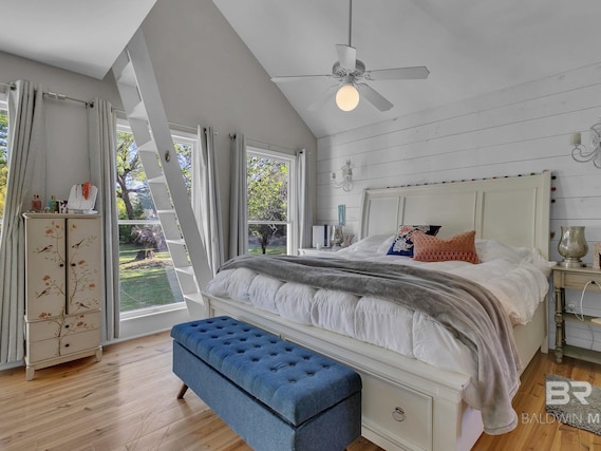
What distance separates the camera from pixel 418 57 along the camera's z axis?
3.37m

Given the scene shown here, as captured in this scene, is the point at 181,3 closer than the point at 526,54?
No

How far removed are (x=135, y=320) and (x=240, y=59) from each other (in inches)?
131

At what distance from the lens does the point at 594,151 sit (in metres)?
2.71

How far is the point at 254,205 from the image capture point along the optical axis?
179 inches

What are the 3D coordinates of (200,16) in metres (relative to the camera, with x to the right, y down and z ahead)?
(-1.16, -2.43, 3.89)

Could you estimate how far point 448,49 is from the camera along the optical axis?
315 cm

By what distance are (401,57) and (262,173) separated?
7.45 feet

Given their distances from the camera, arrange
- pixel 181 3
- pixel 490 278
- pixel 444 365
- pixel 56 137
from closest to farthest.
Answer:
pixel 444 365 → pixel 490 278 → pixel 56 137 → pixel 181 3

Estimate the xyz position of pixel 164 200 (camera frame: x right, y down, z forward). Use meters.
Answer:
(-1.35, -0.25, 3.35)

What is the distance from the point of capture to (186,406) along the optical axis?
2.19 metres

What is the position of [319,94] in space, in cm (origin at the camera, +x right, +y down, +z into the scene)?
(26, -176, 443)

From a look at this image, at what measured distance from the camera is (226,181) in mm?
4119

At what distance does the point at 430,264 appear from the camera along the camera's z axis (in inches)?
101

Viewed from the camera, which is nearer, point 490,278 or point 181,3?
point 490,278

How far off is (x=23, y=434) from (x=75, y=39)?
270 centimetres

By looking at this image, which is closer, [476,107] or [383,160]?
[476,107]

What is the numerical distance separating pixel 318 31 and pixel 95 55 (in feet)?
7.25

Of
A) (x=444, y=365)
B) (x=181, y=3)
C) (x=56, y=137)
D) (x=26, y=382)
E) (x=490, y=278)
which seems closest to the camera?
(x=444, y=365)

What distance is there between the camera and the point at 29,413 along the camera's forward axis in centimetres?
215

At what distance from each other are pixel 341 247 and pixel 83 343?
9.85ft

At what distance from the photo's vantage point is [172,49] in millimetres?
3690

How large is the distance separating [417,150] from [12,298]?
4209 millimetres
